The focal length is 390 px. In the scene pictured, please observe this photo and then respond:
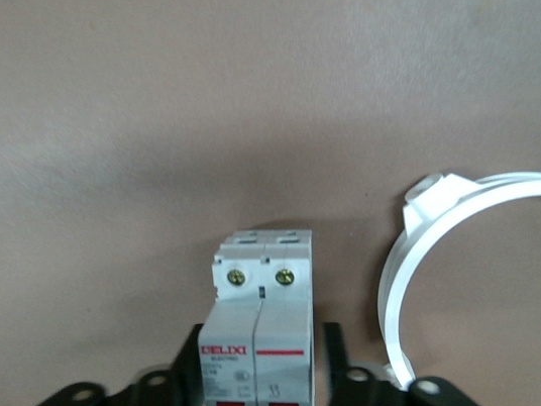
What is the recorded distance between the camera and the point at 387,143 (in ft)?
0.526

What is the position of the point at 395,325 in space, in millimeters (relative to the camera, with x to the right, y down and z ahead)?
(51, 51, 158)

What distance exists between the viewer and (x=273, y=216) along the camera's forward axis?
17.3cm

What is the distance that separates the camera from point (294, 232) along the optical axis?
0.168m

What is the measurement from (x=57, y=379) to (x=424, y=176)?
0.209 metres

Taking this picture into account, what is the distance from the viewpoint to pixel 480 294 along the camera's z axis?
17.2 centimetres

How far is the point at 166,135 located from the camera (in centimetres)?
17.0

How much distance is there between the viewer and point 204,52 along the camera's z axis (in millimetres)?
160

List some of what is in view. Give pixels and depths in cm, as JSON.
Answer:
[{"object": "breaker", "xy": [262, 301], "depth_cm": 13.6}]

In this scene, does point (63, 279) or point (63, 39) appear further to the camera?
point (63, 279)

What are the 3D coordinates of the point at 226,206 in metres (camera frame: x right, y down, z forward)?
(-0.019, 0.002, 0.175)

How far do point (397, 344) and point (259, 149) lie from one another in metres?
0.100

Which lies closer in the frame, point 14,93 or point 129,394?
point 129,394

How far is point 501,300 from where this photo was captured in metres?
0.171

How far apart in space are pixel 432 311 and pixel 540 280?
49mm

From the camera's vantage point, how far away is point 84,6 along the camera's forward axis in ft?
0.530

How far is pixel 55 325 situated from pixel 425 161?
194mm

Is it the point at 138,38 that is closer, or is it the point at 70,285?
the point at 138,38
